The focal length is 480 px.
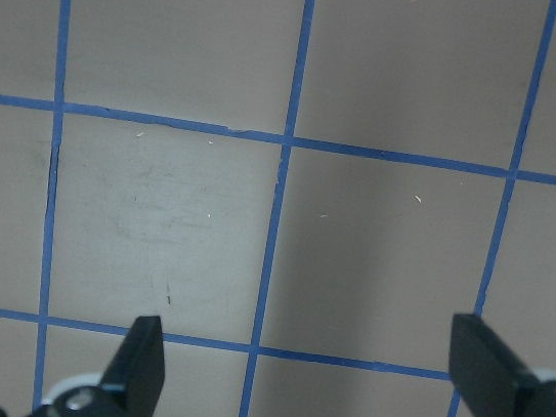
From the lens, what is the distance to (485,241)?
52.1 centimetres

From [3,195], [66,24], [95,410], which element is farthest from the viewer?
[3,195]

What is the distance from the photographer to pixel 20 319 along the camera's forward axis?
0.53m

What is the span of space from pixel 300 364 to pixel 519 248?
0.27 m

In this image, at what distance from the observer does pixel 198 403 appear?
554 mm

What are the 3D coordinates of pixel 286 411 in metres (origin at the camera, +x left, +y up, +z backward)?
(-0.009, -0.236, -0.557)

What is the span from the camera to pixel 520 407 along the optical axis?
105 mm

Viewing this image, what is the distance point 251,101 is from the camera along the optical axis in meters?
0.49

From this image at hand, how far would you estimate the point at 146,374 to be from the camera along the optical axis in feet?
0.41

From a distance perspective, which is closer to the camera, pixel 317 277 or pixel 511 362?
pixel 511 362

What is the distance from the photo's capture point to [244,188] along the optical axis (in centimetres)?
50.8

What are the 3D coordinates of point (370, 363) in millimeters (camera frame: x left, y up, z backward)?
(-105, -176, -546)

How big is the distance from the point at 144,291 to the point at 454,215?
346 mm

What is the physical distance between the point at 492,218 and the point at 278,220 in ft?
0.75

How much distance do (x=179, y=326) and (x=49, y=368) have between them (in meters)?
0.16

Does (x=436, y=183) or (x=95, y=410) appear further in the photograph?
(x=436, y=183)

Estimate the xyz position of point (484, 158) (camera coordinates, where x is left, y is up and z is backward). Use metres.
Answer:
(-0.217, 0.053, -0.504)

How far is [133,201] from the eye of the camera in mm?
510

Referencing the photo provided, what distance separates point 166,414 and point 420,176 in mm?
395

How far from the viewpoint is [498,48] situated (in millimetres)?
484

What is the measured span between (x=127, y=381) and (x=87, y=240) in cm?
44.3

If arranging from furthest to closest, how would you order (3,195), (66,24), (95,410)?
(3,195)
(66,24)
(95,410)

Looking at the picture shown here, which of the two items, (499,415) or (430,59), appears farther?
(430,59)
